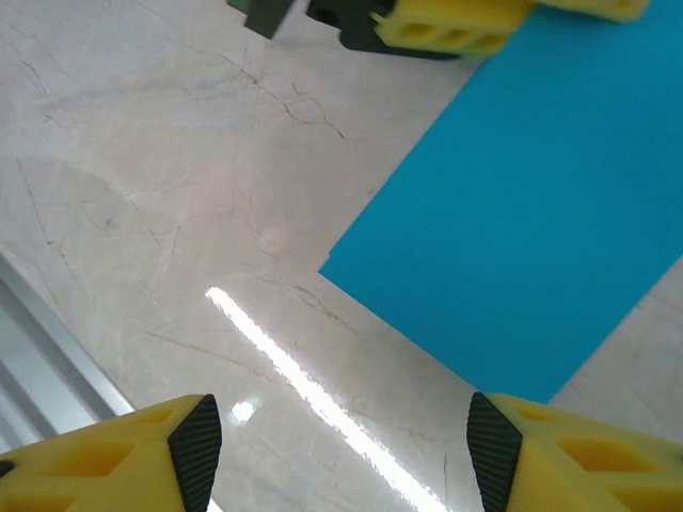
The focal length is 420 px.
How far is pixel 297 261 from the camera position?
178 millimetres

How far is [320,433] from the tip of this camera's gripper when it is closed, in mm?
84

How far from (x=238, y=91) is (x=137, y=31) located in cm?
7.1

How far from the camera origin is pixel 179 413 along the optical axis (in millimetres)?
79

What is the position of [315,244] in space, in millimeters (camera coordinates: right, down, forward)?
(-9, -5, 177)

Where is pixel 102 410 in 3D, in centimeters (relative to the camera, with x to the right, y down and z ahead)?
(-11.0, 7.2, 19.6)

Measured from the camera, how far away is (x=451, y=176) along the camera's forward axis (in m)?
0.115

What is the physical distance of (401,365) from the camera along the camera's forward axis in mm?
163

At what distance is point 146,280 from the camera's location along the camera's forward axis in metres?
0.196

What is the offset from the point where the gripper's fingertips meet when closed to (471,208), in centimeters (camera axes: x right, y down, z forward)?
(3.6, -4.9, 2.3)

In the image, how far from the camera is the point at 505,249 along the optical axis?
0.118 m

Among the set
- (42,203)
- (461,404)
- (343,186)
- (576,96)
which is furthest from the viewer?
(42,203)

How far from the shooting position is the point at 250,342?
18.0cm

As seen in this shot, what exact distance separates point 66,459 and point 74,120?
206mm

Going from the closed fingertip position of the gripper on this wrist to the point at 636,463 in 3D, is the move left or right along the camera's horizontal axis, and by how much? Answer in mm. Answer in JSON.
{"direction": "right", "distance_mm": 43}

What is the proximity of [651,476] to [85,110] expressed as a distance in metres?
0.258

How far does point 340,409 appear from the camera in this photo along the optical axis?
16.8 cm

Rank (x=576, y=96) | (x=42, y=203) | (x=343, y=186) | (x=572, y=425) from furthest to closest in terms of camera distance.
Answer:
(x=42, y=203), (x=343, y=186), (x=576, y=96), (x=572, y=425)

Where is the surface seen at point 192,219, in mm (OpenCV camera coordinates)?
(-66, -18, 193)

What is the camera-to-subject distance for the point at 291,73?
187 mm

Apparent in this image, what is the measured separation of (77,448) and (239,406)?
0.114 m

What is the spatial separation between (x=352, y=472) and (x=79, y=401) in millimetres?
136

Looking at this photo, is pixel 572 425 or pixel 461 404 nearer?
pixel 572 425

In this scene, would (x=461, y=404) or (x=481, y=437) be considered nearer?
(x=481, y=437)

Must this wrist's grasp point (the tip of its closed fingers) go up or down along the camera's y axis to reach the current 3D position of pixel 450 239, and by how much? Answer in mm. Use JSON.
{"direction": "up", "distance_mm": 40}

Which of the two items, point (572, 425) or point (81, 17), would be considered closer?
point (572, 425)

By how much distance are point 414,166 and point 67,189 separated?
0.616ft
